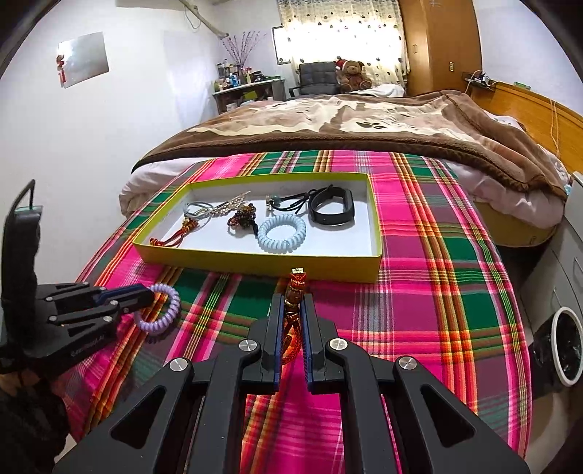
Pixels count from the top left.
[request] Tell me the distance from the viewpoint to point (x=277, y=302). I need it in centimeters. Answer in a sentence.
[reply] The depth is 10.7 centimetres.
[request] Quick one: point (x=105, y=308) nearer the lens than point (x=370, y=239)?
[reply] Yes.
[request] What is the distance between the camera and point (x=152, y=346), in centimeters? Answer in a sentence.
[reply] It's 16.1 centimetres away.
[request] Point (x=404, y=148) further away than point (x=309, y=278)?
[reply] Yes.
